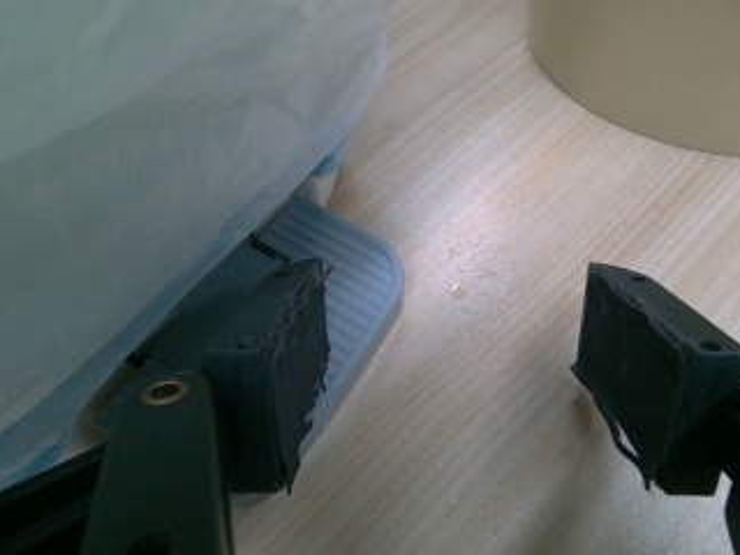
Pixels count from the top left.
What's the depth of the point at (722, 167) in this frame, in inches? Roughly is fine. 5
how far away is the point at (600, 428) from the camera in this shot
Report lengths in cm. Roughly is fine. 11
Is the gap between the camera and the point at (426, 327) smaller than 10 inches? yes
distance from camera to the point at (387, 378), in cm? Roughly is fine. 12
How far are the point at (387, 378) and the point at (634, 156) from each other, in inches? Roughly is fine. 4
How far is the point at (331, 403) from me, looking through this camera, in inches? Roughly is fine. 4
